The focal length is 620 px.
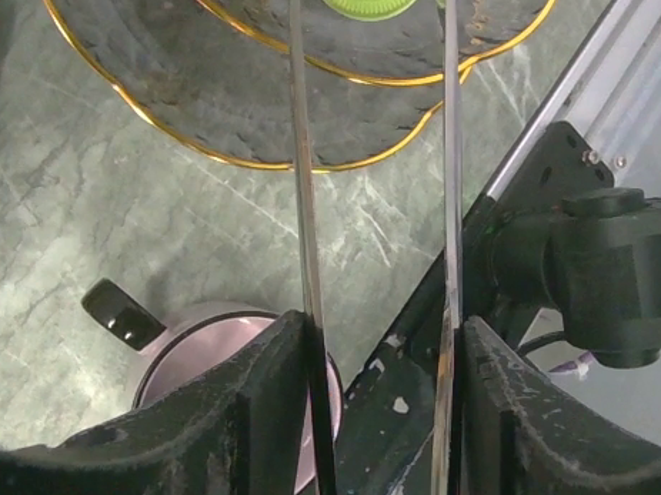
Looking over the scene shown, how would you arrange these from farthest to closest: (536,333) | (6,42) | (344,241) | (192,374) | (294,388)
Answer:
(536,333)
(344,241)
(6,42)
(192,374)
(294,388)

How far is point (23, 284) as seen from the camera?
1.036ft

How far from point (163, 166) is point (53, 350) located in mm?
106

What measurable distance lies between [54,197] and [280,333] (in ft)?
0.762

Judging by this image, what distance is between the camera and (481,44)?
0.243 metres

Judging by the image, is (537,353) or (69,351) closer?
(69,351)

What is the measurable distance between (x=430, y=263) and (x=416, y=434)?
0.109 meters

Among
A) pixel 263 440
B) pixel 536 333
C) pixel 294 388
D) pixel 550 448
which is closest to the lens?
pixel 550 448

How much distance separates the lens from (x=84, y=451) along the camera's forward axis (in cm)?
7.2

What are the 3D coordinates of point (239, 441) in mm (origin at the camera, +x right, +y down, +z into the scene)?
(-11, 25, 81)

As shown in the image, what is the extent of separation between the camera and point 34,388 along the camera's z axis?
31.8 centimetres

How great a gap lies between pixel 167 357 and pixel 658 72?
0.425 meters

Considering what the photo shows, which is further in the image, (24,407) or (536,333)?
(536,333)

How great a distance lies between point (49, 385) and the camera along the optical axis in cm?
32.0

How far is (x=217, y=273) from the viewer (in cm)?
34.7

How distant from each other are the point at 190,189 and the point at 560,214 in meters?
0.206

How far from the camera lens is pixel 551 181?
416mm

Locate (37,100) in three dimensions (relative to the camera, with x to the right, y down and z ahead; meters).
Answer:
(-0.140, -0.071, 0.317)

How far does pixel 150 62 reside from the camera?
324 mm

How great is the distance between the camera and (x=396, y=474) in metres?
0.383

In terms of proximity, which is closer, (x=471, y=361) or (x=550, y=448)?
(x=550, y=448)

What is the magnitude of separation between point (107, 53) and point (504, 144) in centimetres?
24.8

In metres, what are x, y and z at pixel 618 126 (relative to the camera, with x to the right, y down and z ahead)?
(0.220, -0.093, 0.445)
